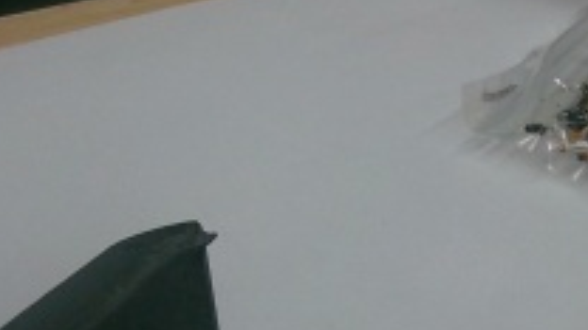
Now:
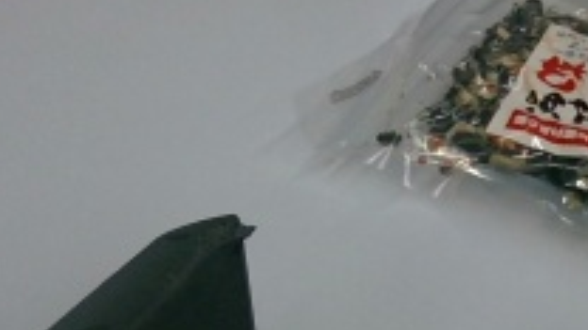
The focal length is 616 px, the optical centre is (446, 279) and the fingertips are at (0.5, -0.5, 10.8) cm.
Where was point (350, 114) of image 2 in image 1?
[497, 111]
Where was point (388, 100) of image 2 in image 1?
[530, 103]
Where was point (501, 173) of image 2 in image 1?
out of view
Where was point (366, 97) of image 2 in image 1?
[508, 101]
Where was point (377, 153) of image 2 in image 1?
[526, 139]
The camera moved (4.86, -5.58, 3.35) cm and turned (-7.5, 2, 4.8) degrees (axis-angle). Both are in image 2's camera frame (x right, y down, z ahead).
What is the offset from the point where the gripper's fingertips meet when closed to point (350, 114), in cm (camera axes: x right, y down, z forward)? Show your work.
Match in image 1: (497, 111)
Lens distortion: small
With the camera's turn undone = (497, 111) rotated by (7.5, -2, -4.8) degrees = (459, 18)
Disparity in x = 459 - 350 = 109 px
Pixels from centre = 459 - 446 = 13 px
Depth = (focal length * move right - pixels from centre * move ahead) / disparity = (616 * 4.86 - 13 * 3.35) / 109 = (2993.76 - 43.55) / 109 = 2950.21 / 109 = 27.1 cm
Right of the camera = (x - centre x) * depth / focal length = (350 - 446) * 27.1 / 616 = -4.2 cm
Down from the camera = (y - centre y) * depth / focal length = (114 - 279) * 27.1 / 616 = -7.3 cm
Offset = (right, down, depth) - fingertips = (-4.2, -7.3, 27.1) - (0.5, -0.5, 10.8) = (-4.7, -6.8, 16.3) cm
Is that point where the fingertips would close? no
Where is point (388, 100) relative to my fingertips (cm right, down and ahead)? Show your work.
Match in image 1: (530, 103)
Lens distortion: small
With the camera's turn undone = (530, 103) rotated by (7.5, -2, -4.8) degrees = (493, 7)
Disparity in x = 493 - 388 = 105 px
Pixels from centre = 493 - 446 = 47 px
Depth = (focal length * move right - pixels from centre * move ahead) / disparity = (616 * 4.86 - 47 * 3.35) / 105 = (2993.76 - 157.45) / 105 = 2836.31 / 105 = 27.0 cm
Right of the camera = (x - centre x) * depth / focal length = (388 - 446) * 27.0 / 616 = -2.5 cm
Down from the camera = (y - centre y) * depth / focal length = (100 - 279) * 27.0 / 616 = -7.8 cm
Offset = (right, down, depth) - fingertips = (-2.5, -7.8, 27.0) - (0.5, -0.5, 10.8) = (-3.0, -7.3, 16.2) cm
Is that point where the fingertips would close? no
